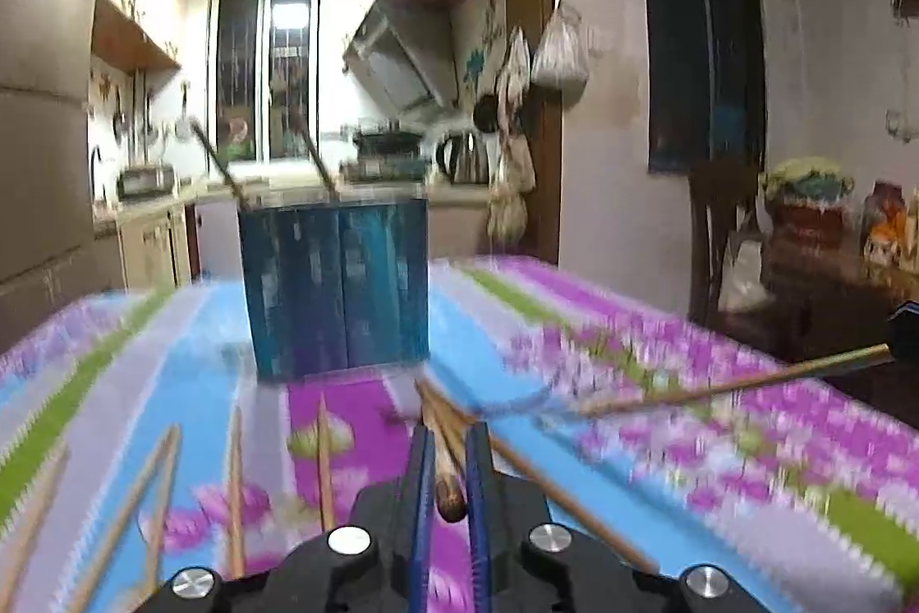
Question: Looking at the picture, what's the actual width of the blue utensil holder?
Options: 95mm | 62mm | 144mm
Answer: 144mm

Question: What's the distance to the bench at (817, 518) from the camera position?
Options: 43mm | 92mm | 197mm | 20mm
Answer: 197mm

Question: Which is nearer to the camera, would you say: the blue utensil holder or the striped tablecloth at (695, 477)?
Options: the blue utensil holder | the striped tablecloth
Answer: the striped tablecloth

